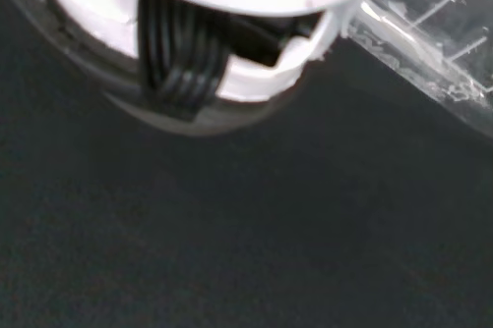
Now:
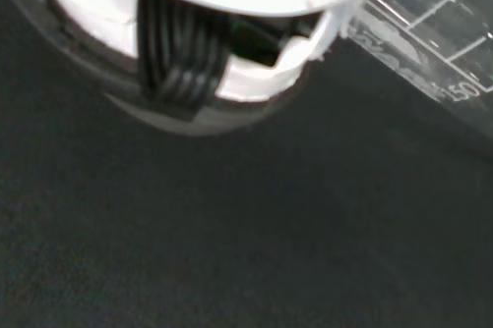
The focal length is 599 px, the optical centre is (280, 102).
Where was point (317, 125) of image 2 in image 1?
[332, 130]
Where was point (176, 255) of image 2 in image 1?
[193, 266]
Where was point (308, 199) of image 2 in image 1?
[326, 206]
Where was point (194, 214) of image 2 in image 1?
[210, 223]
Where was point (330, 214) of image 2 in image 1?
[349, 221]
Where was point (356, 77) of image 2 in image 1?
[370, 80]
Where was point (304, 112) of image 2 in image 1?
[318, 118]
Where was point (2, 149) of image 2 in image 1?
[19, 163]
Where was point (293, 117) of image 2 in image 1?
[307, 123]
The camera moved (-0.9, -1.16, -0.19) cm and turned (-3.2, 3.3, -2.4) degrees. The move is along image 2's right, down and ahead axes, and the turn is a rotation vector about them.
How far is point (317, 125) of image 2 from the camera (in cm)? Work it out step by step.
Same point in image 1: (332, 130)
Lens distortion: small
With the camera's turn undone = (332, 130) rotated by (3.2, -3.3, 2.4) degrees = (297, 98)
Disparity in y = 98 - 125 = -27 px
Pixels from centre = 98 - 102 = -4 px
Depth = (focal length * move down - pixels from centre * move ahead) / disparity = (599 * (-1.16) - (-4) * (-0.19)) / (-27) = (-694.84 - 0.76) / (-27) = -695.6 / (-27) = 25.8 cm
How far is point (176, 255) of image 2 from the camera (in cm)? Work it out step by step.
Same point in image 1: (193, 266)
Lens distortion: small
With the camera's turn undone = (193, 266) rotated by (3.2, -3.3, 2.4) degrees = (153, 228)
Disparity in y = 228 - 255 = -27 px
Pixels from centre = 228 - 102 = 126 px
Depth = (focal length * move down - pixels from centre * move ahead) / disparity = (599 * (-1.16) - 126 * (-0.19)) / (-27) = (-694.84 - (-23.94)) / (-27) = -670.9 / (-27) = 24.8 cm
